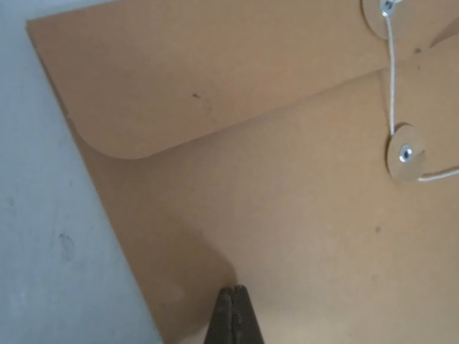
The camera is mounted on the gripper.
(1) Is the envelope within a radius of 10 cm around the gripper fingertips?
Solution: yes
